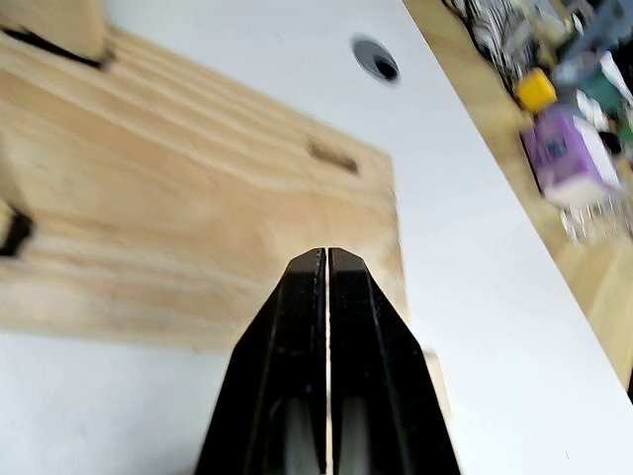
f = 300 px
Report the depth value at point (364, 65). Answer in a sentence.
Relative to the camera, point (364, 65) sits at a depth of 30.4cm.

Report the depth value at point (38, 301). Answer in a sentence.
Relative to the camera, point (38, 301) sits at a depth of 11.6cm.

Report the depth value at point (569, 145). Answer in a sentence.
Relative to the camera, point (569, 145) sits at a depth of 43.0cm.

